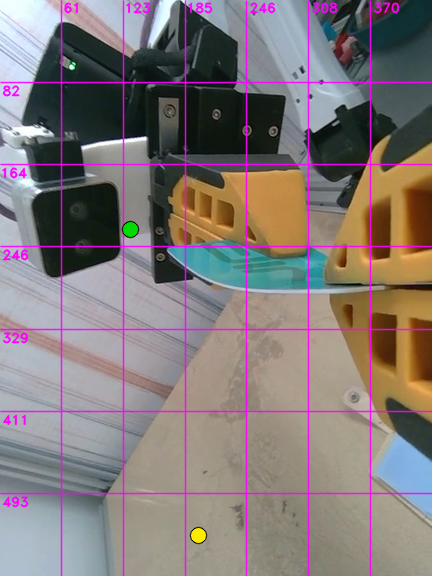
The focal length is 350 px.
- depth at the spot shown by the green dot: 194 millimeters
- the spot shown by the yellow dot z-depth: 477 millimeters
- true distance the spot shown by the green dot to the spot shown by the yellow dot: 466 millimeters
